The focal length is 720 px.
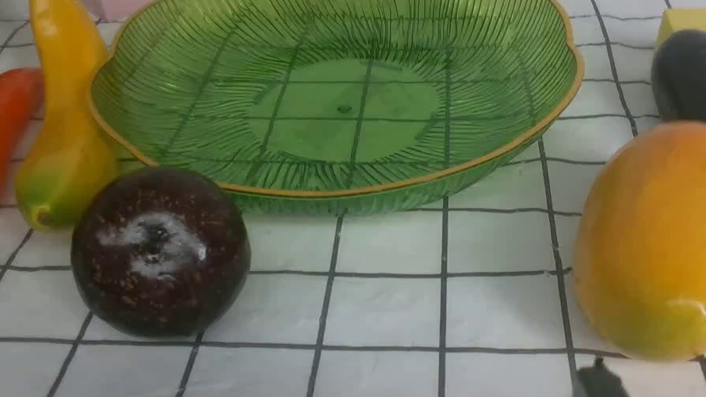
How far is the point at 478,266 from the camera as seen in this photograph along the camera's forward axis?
302mm

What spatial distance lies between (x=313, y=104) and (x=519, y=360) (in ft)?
0.681

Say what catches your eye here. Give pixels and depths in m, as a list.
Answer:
- mango [663, 237]: 0.228 m

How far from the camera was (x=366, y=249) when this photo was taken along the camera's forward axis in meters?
0.316

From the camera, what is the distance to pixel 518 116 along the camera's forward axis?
0.379 meters

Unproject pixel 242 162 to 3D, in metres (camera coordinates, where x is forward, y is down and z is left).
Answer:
(0.374, -0.018, 0.057)

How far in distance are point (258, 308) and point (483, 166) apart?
11.2 cm

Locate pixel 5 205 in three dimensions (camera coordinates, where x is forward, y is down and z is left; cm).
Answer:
(35.8, 0.4, 16.7)

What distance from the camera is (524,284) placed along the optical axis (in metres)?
0.292

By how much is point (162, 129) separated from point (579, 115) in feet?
0.730

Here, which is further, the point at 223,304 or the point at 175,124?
the point at 175,124

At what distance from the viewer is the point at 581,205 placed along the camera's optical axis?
32.7cm

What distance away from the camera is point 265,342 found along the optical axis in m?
0.280

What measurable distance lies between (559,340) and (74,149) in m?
0.222

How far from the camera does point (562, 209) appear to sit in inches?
12.82

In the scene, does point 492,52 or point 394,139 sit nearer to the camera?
point 394,139

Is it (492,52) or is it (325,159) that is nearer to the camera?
(325,159)

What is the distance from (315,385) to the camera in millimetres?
262
